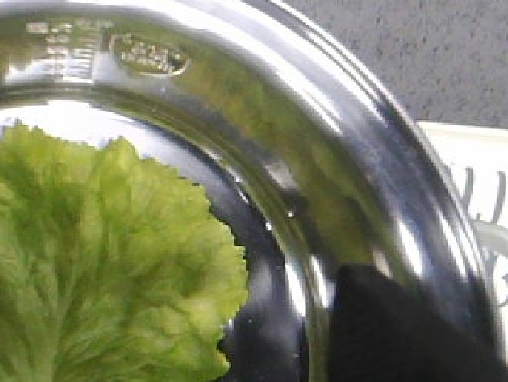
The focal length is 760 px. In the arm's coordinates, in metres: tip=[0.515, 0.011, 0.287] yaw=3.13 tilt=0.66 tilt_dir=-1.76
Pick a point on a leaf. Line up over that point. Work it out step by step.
Leaf: at (93, 264)
Spot straight below the gripper: (75, 335)
Error right in the image ≈ 0.005 m
Error up in the image ≈ 0.023 m
Image right, in the arm's axes = (cos(yaw), sin(yaw)) = (cos(3.13), sin(3.13)) = (-1.000, 0.012)
Image up, in the arm's axes = (-sin(yaw), cos(yaw)) = (-0.012, -1.000)
Move = error right × image right + error up × image up = 0.005 × (-1.000, 0.012) + 0.023 × (-0.012, -1.000) = (-0.005, -0.023) m
New position = tip + move = (0.515, 0.011) + (-0.005, -0.023) = (0.510, -0.012) m
Distance to move = √((-0.005)² + (-0.023)²) = 0.024 m
Lined up to begin with (within 0.02 m)? 0.024 ≥ 0.02, so no
